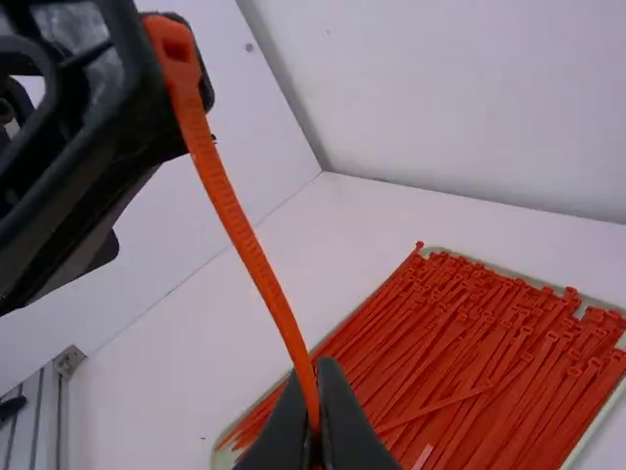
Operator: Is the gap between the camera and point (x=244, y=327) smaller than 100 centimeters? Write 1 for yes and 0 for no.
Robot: 1
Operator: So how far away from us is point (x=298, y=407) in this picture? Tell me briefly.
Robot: Depth: 6.8 centimeters.
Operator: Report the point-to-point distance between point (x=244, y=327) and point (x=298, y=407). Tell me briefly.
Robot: approx 52.4 centimeters
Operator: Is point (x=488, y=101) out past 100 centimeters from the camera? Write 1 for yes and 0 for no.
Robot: 0
